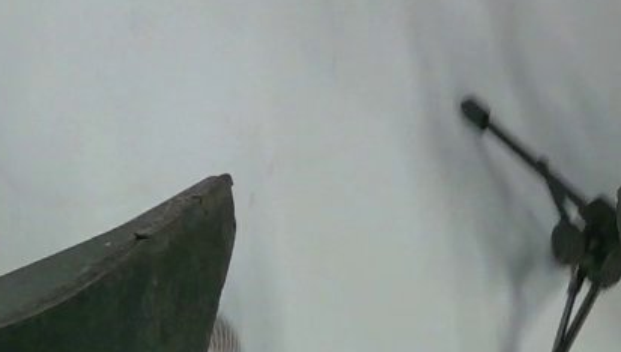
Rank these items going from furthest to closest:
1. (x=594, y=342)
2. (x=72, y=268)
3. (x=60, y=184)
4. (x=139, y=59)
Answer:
(x=139, y=59)
(x=60, y=184)
(x=594, y=342)
(x=72, y=268)

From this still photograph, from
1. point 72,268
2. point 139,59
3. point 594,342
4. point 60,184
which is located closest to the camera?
point 72,268

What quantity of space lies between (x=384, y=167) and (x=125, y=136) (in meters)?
0.14

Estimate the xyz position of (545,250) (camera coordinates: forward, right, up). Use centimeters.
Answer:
(34.8, 13.0, -4.2)

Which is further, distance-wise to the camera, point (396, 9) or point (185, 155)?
point (396, 9)

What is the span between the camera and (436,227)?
354 mm

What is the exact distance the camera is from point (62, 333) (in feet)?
0.30

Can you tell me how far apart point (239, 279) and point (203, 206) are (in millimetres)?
215

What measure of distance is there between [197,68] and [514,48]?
0.20m

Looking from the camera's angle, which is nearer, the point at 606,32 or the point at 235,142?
the point at 235,142

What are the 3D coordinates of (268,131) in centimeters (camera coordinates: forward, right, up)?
(37.6, -2.2, 2.6)

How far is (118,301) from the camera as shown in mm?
103

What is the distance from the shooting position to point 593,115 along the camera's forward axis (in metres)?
0.38

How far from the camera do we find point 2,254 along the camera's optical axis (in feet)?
1.16

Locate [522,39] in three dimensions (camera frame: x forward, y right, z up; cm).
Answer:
(39.9, 13.7, 8.8)

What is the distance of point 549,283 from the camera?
341 millimetres

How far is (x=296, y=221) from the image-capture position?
1.171ft

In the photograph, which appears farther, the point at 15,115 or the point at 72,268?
the point at 15,115

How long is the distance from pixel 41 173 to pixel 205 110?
88 mm

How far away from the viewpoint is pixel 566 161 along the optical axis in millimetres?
367

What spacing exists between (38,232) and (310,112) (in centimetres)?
15.0

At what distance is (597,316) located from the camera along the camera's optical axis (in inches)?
13.17

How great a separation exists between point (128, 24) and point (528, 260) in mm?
270
